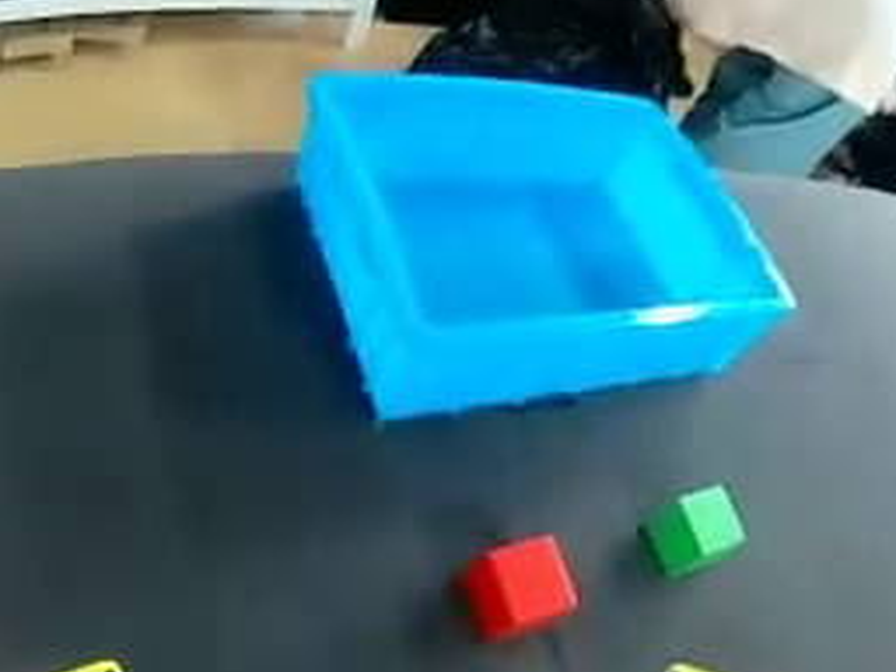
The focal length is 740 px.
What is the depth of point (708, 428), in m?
0.38
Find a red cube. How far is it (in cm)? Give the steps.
Pixel: (523, 582)
Endpoints: (472, 607), (570, 570)
Apparent size = √((570 − 472)² + (607 − 570)²) = 105 px
True size ≈ 4.1 cm
Depth = focal length × true size ÷ apparent size = 740 × 4.1 ÷ 105 = 28.9 cm
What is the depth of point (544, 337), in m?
0.29
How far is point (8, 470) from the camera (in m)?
0.27
